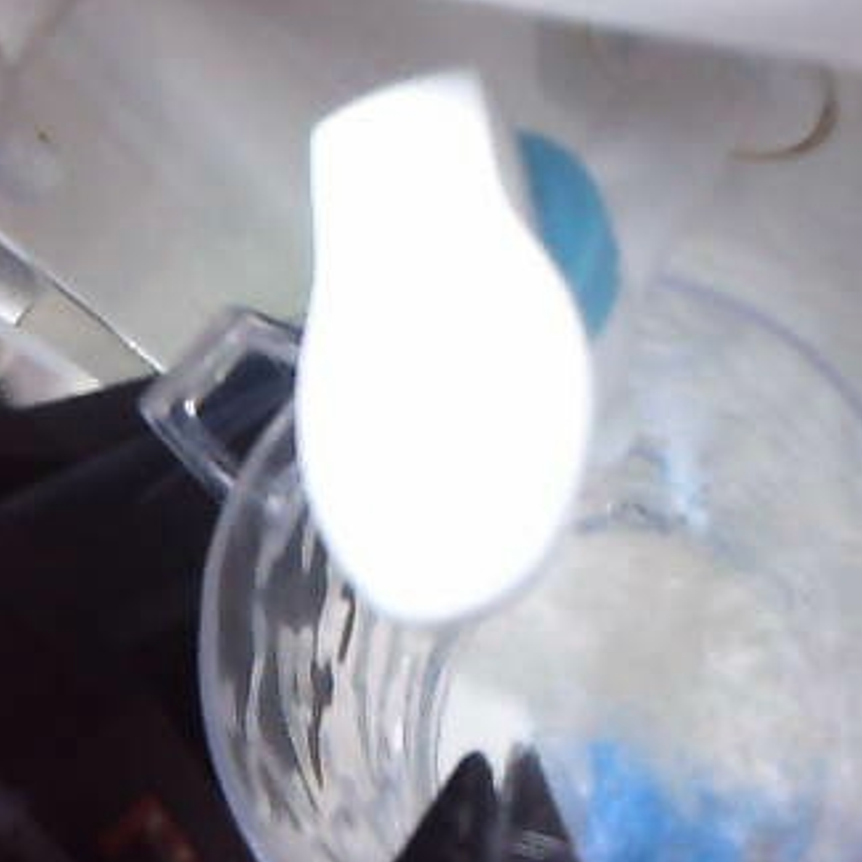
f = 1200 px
**Give me the width of the blue tap near (582,224), please.
1: 3.4 cm
2: 2.0 cm**
2

**What depth would a depth sensor at the camera report for the switch near (441,351)?
1: 3.9 cm
2: 7.9 cm**
2

